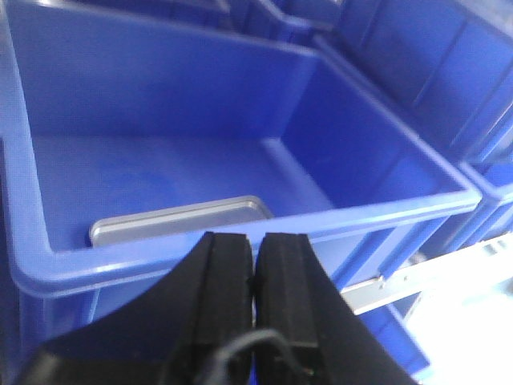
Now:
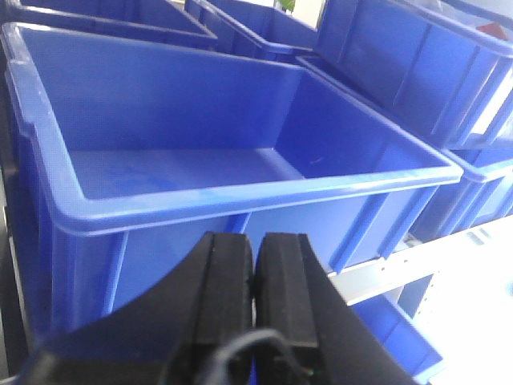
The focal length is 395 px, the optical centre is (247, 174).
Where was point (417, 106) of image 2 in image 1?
[440, 111]
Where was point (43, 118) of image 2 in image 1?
[14, 128]
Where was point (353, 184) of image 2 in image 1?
[363, 217]
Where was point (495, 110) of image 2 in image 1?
out of view
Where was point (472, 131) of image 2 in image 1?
[496, 145]
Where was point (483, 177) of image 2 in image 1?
[501, 199]
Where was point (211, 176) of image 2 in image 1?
[210, 170]
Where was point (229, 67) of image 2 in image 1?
[239, 53]
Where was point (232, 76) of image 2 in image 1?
[241, 62]
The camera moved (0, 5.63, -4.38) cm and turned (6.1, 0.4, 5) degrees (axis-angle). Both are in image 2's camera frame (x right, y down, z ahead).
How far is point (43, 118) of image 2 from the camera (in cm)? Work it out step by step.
Match in image 1: (14, 128)
Lens distortion: small
With the camera's turn undone = (14, 128) rotated by (-6.1, -0.4, -5) degrees = (10, 191)
Shift in y = 191 - 118 = 73 px
Pixels from centre = 191 - 174 = 17 px
Depth = (focal length × move down - pixels from centre × move ahead) / shift = (395 × 5.63 - 17 × (-4.38)) / 73 = (2223.85 - (-74.46)) / 73 = 2298.31 / 73 = 31.5 cm
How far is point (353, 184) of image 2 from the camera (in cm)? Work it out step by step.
Match in image 1: (363, 217)
Lens distortion: small
With the camera's turn undone = (363, 217) rotated by (-6.1, -0.4, -5) degrees = (367, 250)
Shift in y = 250 - 184 = 66 px
Pixels from centre = 250 - 174 = 76 px
Depth = (focal length × move down - pixels from centre × move ahead) / shift = (395 × 5.63 - 76 × (-4.38)) / 66 = (2223.85 - (-332.88)) / 66 = 2556.73 / 66 = 38.7 cm
